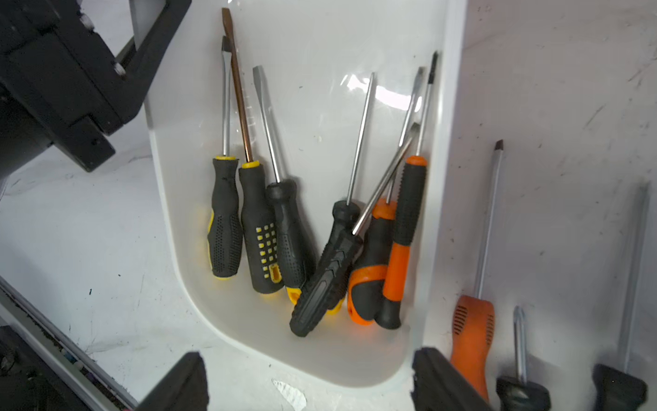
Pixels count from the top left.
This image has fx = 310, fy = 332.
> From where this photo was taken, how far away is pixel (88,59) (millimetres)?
About 128 mm from the camera.
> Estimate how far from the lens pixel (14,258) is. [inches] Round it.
I'd estimate 15 in.
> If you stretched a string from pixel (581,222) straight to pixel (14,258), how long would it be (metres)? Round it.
0.59 m
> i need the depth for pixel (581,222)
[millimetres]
About 205 mm.
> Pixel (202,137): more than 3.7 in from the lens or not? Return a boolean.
True
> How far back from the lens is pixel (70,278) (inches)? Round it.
About 13 in from the camera.
